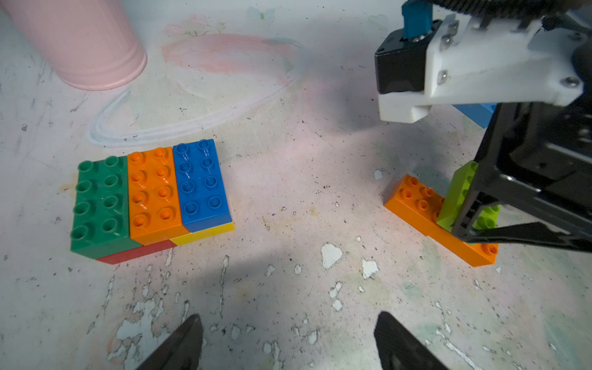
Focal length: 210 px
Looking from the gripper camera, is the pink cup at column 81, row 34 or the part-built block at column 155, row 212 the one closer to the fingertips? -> part-built block
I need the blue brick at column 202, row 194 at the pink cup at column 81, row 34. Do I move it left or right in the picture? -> left
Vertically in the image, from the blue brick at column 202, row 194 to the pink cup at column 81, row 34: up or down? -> up
